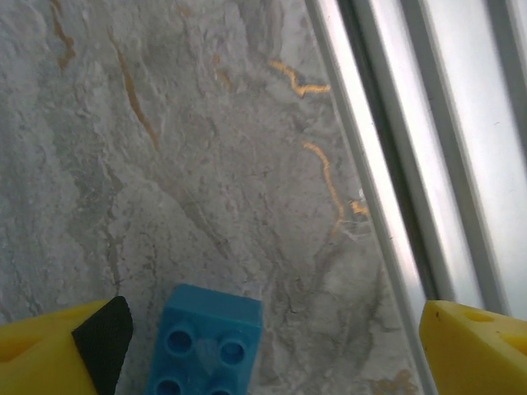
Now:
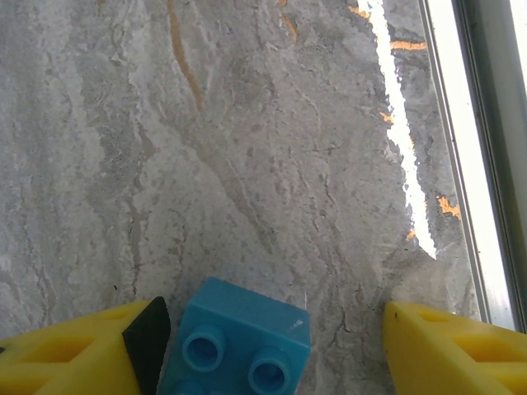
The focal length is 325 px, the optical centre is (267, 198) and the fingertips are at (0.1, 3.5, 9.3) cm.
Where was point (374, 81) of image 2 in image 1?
[294, 117]
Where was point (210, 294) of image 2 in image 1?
[181, 297]
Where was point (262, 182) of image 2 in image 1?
[214, 203]
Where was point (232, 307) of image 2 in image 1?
[199, 304]
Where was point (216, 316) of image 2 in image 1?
[187, 313]
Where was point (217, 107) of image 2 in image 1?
[171, 147]
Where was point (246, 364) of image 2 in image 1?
[214, 347]
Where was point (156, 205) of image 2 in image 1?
[128, 231]
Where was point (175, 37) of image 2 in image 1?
[130, 92]
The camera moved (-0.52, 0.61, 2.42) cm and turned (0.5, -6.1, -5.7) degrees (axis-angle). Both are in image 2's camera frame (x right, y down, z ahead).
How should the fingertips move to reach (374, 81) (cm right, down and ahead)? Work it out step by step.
Match in image 1: (294, 117)
Lens distortion: small
With the camera's turn undone = (294, 117) rotated by (-0.5, 6.1, 5.7) degrees = (337, 124)
Disparity in y = 124 - 81 = 43 px
Pixels from centre = 124 - 198 = -74 px
Depth = (focal length * move down - pixels from centre * move ahead) / disparity = (325 * 0.61 - (-74) * 2.42) / 43 = (198.25 - (-179.08)) / 43 = 377.33 / 43 = 8.8 cm
Right of the camera = (x - centre x) * depth / focal length = (374 - 267) * 8.8 / 325 = 2.9 cm
Down from the camera = (y - centre y) * depth / focal length = (81 - 198) * 8.8 / 325 = -3.2 cm
From the fingertips = (right, down, depth) - fingertips = (2.9, -3.2, 8.8) - (0.1, 3.5, 9.3) = (2.8, -6.7, -0.5) cm
Between the fingers? no
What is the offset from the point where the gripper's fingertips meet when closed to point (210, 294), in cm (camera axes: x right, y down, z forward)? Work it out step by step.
Match in image 1: (181, 297)
Lens distortion: small
With the camera's turn undone = (181, 297) rotated by (-0.5, 6.1, 5.7) degrees = (208, 291)
Disparity in y = 291 - 294 = -3 px, too small to triangulate
Depth ~ 8.4 cm
Right of the camera = (x - centre x) * depth / focal length = (210 - 267) * 8.4 / 325 = -1.5 cm
Down from the camera = (y - centre y) * depth / focal length = (294 - 198) * 8.4 / 325 = 2.5 cm
From the fingertips = (right, down, depth) - fingertips = (-1.5, 2.5, 8.4) - (0.1, 3.5, 9.3) = (-1.6, -1.0, -0.9) cm
Between the fingers? maybe
